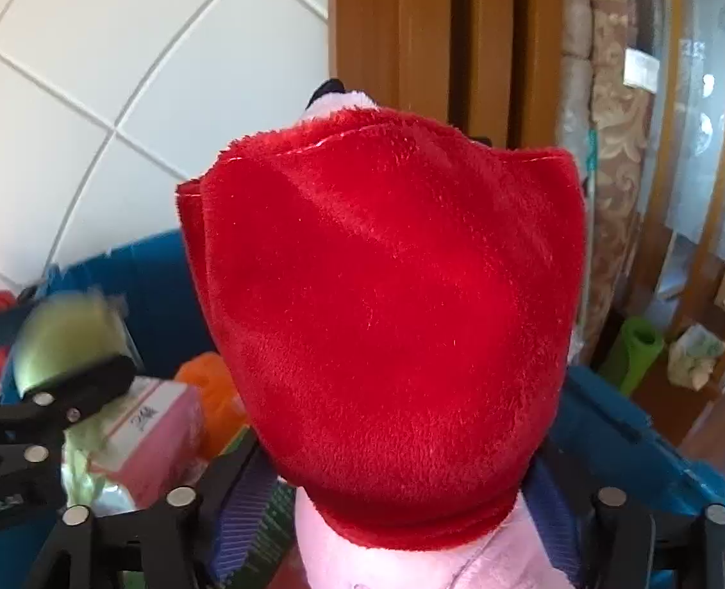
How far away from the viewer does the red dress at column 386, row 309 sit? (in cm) The depth is 7.2 cm.
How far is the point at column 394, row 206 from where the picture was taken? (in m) I'd estimate 0.067 m.
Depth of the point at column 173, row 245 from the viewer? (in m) Its depth is about 0.471 m.
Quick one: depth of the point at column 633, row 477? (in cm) I'd say 16.1 cm.
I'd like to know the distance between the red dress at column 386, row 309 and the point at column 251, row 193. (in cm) roughly 3.5 cm
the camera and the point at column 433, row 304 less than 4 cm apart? Nope
